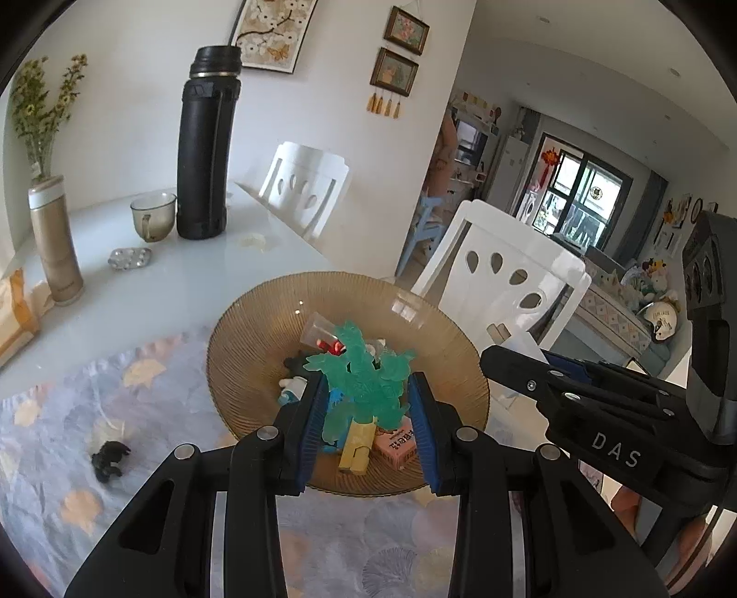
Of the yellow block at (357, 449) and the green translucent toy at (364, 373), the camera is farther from the yellow block.
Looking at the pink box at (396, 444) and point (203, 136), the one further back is point (203, 136).
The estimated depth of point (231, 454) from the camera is 7.2 cm.
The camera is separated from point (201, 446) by 19.6 cm.
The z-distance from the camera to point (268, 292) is 28.2 cm.
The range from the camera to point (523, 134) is 365.5 cm.
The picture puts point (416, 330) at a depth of 32.1 cm.
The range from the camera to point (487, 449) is 6.9 cm.
